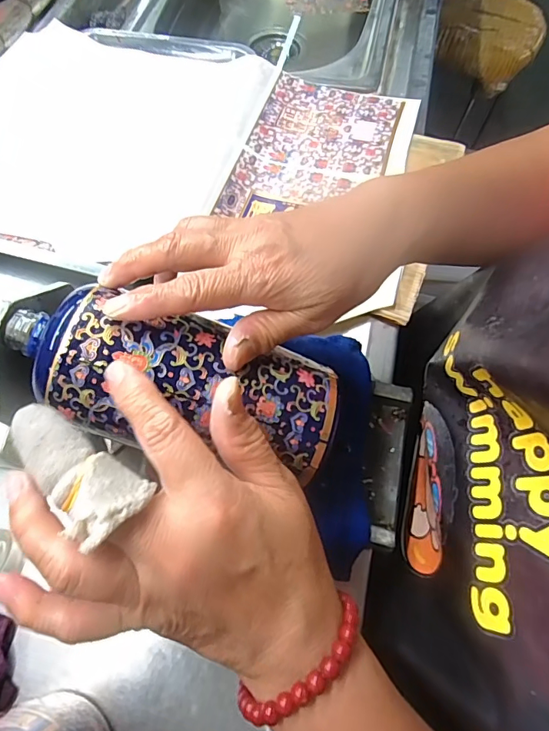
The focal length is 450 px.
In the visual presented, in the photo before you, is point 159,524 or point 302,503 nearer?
point 159,524

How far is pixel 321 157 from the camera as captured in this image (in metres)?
0.454

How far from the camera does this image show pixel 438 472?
29.5 centimetres

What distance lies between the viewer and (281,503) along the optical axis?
0.676 ft

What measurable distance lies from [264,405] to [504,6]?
122.1 cm

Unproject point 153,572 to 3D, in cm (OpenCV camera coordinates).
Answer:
(-4.8, 7.8, 18.1)

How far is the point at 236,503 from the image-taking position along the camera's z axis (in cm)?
18.9

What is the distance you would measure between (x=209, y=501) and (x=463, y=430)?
161 mm

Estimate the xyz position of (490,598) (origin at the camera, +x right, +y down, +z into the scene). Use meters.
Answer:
(0.098, 0.106, 0.238)

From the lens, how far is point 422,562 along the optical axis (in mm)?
324

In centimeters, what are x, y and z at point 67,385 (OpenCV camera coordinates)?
(-10.7, 0.9, 22.4)

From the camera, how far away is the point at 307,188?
0.437m

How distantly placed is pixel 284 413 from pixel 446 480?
0.108 meters

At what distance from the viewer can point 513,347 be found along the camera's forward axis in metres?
0.215

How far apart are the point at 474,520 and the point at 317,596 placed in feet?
0.321

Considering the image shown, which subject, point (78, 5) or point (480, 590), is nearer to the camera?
point (480, 590)

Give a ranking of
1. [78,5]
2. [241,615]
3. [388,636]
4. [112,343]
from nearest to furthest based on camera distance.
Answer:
[241,615]
[112,343]
[388,636]
[78,5]

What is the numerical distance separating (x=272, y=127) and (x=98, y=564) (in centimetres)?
44.7

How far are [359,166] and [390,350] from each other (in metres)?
0.201

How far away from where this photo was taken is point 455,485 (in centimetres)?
27.4

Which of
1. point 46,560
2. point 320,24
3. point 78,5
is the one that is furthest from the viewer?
point 320,24

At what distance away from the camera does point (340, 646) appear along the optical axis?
0.209 metres

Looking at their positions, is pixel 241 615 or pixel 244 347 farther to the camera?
pixel 244 347
